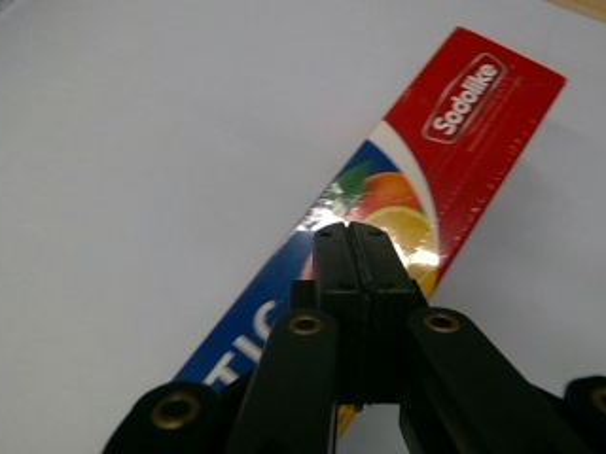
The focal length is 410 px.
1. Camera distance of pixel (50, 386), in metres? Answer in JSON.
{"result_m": 0.184}
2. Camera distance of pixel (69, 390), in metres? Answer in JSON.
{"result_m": 0.183}
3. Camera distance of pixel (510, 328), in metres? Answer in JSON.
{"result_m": 0.188}
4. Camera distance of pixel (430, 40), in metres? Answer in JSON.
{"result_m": 0.250}
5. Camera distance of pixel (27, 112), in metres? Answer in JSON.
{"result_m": 0.235}
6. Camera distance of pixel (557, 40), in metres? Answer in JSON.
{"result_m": 0.251}
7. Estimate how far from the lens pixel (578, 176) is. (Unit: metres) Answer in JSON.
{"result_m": 0.216}
